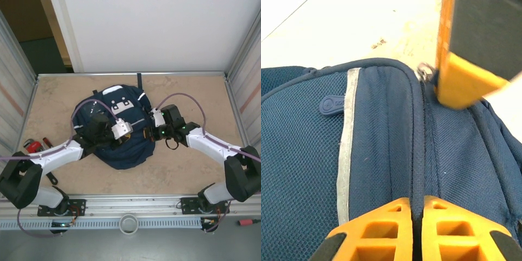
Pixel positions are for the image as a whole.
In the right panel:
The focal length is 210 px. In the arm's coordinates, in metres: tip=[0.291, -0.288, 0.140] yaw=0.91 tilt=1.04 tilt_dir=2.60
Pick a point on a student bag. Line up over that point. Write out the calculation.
Student bag: pixel (383, 136)
Where the gripper would land: (415, 206)
Gap right in the image ≈ -0.023 m
Gap up in the image ≈ 0.046 m
Image right, in the arm's axes = (cos(yaw), sin(yaw)) = (cos(0.91), sin(0.91)) = (0.614, 0.790)
Image up, in the arm's axes = (-sin(yaw), cos(yaw)) = (-0.790, 0.614)
Move = gap right × image right + gap up × image up = -0.023 × (0.614, 0.790) + 0.046 × (-0.790, 0.614) = (-0.050, 0.010) m
Target = tip + move = (0.291, -0.288) + (-0.050, 0.010) = (0.241, -0.278) m
Length of the move = √((-0.050)² + 0.010²) = 0.051 m
Lined up to begin with (within 0.02 m)? 0.051 ≥ 0.02, so no
